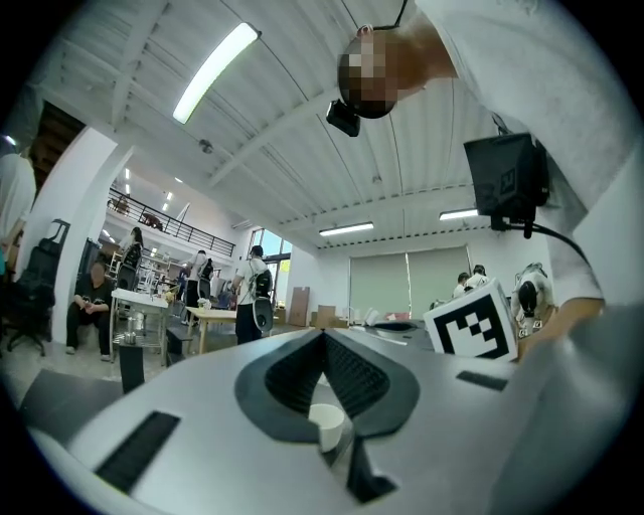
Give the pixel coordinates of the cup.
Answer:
(328,422)

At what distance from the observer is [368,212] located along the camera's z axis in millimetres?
2446

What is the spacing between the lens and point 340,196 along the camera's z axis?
2.457 meters

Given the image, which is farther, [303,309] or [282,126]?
[303,309]

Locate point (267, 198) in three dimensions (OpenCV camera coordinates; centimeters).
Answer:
(-105.6, -109.7, 266.8)

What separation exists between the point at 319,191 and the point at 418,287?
2764mm

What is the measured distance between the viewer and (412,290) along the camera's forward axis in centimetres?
294.3

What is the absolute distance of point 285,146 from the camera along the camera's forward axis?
1.605 metres

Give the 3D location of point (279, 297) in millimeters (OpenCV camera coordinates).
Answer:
(-1202, 1115, 3990)

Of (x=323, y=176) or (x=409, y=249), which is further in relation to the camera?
(x=409, y=249)

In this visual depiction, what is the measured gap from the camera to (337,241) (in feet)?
12.804

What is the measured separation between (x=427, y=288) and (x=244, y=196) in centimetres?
416.7

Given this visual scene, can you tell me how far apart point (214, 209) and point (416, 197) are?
180.51 inches

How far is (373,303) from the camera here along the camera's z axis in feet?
10.458

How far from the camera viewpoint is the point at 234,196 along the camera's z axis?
2483 millimetres

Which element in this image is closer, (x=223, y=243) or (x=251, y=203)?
(x=251, y=203)

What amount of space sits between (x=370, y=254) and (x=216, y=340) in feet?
11.216

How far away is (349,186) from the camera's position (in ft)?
7.215
